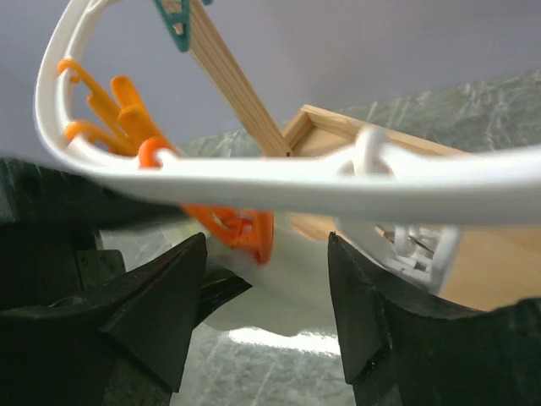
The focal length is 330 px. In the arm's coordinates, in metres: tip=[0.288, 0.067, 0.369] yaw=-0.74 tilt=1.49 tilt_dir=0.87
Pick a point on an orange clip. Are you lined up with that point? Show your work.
Orange clip: at (221, 220)
Spot straight below the gripper: (265, 242)
Gap right in the image ~ -0.017 m
Gap up in the image ~ 0.010 m
Image right, in the arm's axes = (cos(yaw), sin(yaw)) = (cos(-0.74), sin(-0.74)) = (0.738, -0.674)
Image up, in the arm's axes = (-sin(yaw), cos(yaw)) = (0.674, 0.738)
Move = gap right * image right + gap up * image up = -0.017 * (0.738, -0.674) + 0.010 * (0.674, 0.738) = (-0.006, 0.019) m
Goal = tip + move = (0.288, 0.067) + (-0.006, 0.019) = (0.282, 0.086) m
Distance to move = sqrt((-0.006)**2 + 0.019**2) = 0.01992 m
Lined up (within 0.02 m)? 0.01992 < 0.02, so yes
